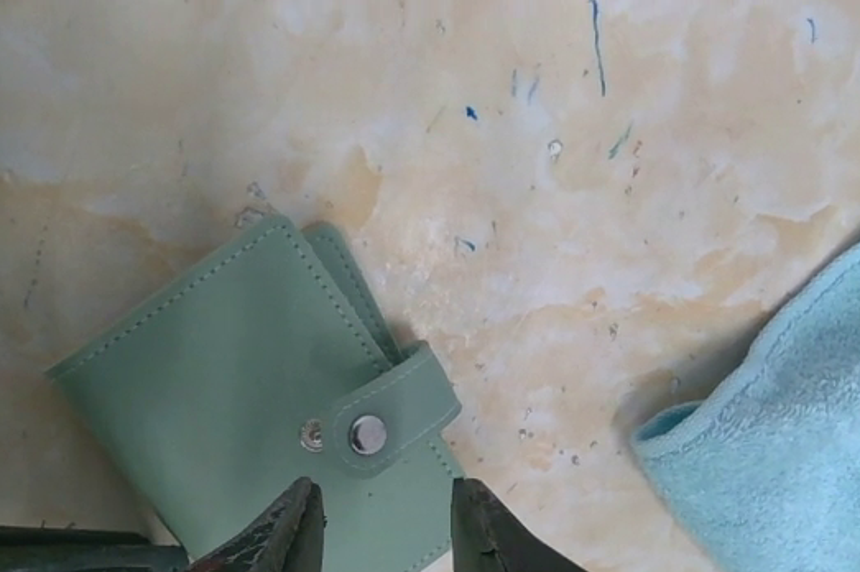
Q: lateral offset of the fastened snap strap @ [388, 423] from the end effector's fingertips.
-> Left by 0.1 centimetres
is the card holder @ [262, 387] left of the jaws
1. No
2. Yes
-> 2. Yes
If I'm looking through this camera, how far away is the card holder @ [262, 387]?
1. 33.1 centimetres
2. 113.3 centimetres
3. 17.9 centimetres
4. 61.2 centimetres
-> 3. 17.9 centimetres
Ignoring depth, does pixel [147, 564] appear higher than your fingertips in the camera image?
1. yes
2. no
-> 2. no
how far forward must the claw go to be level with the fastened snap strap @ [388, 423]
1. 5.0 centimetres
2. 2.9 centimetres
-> 2. 2.9 centimetres
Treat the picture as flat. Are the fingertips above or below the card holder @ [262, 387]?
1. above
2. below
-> 2. below
